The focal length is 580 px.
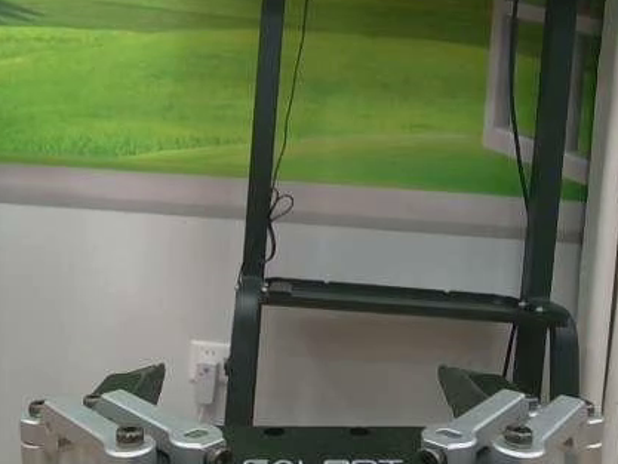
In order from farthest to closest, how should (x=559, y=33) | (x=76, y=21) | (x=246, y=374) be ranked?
(x=76, y=21)
(x=559, y=33)
(x=246, y=374)

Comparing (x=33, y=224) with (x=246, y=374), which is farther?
(x=33, y=224)

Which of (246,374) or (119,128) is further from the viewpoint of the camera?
(119,128)

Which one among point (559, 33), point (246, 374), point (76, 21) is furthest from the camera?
point (76, 21)

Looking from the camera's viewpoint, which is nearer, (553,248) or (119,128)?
(553,248)

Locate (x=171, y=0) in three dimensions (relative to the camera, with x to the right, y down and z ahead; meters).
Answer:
(-0.282, -0.473, 1.175)

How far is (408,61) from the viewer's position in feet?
3.866

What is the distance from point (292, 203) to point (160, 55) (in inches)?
16.06

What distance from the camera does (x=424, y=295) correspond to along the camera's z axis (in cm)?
103.9

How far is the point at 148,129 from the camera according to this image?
3.879 feet

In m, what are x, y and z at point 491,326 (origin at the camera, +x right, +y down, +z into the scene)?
(0.368, 0.193, 1.193)

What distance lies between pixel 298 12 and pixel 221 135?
291 millimetres

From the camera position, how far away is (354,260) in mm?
1191

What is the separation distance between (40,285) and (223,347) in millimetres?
411

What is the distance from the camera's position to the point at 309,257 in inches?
46.93

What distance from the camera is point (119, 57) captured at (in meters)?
1.178

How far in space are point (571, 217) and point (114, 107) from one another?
0.952 m

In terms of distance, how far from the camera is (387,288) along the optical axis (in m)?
1.126

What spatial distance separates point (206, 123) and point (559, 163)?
67.4cm

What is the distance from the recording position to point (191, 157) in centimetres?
118.4

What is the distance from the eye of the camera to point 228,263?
1190mm

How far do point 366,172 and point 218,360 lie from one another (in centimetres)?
48.9

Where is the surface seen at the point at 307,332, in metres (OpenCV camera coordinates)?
(-0.004, 0.208, 1.194)
